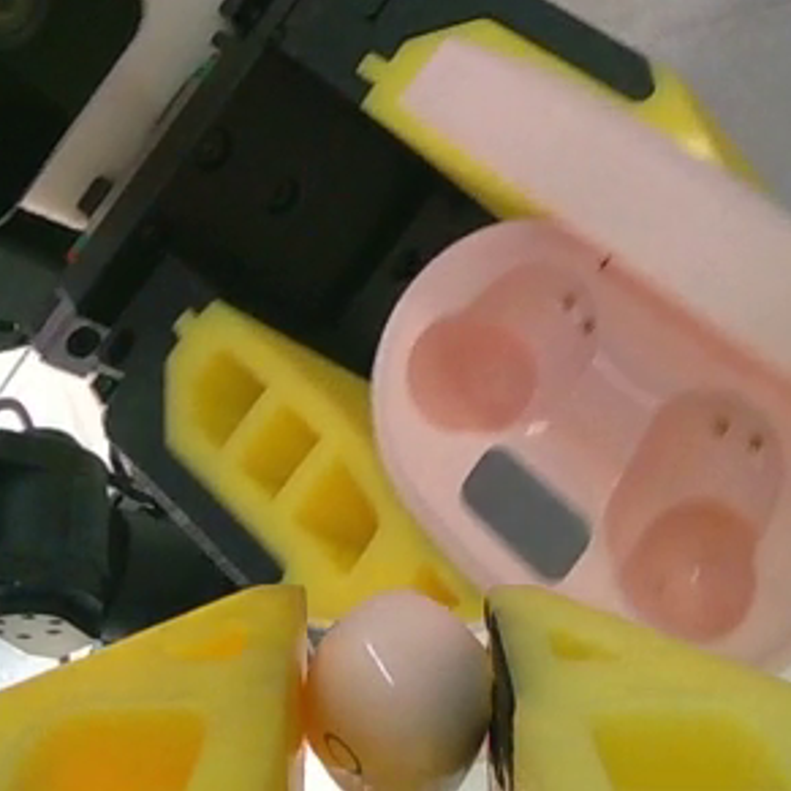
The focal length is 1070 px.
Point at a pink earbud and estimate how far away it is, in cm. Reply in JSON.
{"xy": [398, 699], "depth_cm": 8.0}
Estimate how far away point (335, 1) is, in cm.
15.4
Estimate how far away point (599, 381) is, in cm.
11.8
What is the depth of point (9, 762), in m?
0.06
